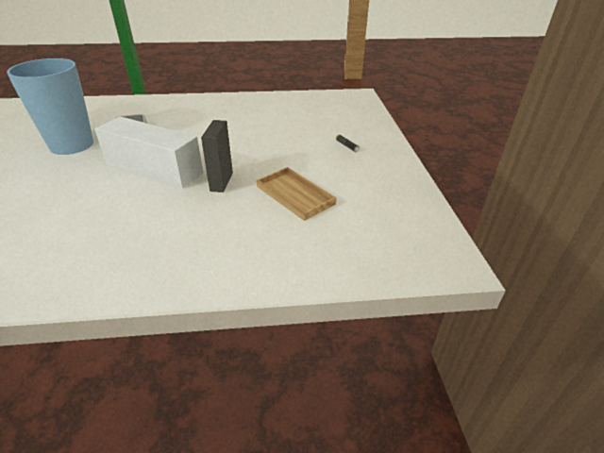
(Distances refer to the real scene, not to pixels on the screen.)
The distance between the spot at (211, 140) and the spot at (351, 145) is 21.6 centimeters.
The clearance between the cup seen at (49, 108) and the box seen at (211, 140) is 20.4 centimeters.
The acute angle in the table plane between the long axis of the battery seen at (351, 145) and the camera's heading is 34 deg.
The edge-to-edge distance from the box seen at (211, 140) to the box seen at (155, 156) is 2.1 centimeters.
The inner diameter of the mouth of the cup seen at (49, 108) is 7.4 centimeters.
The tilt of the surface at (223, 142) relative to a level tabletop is 90 deg.
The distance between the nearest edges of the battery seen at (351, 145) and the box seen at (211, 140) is 17.1 centimeters.
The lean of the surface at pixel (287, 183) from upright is 90 deg.
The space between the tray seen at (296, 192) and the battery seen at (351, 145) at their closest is 10.9 centimeters.
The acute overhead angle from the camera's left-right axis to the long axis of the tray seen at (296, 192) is 49 deg.
